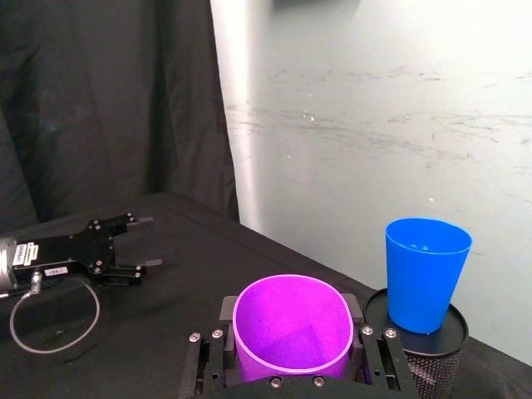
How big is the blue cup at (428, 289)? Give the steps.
Actual span ≈ 9.4 cm
Opposite edges: (428, 219), (428, 332)
Apparent span = 332 - 219 = 113 px
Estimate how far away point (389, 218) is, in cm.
75.9
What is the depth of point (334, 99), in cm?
77.9
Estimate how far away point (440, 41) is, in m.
0.58
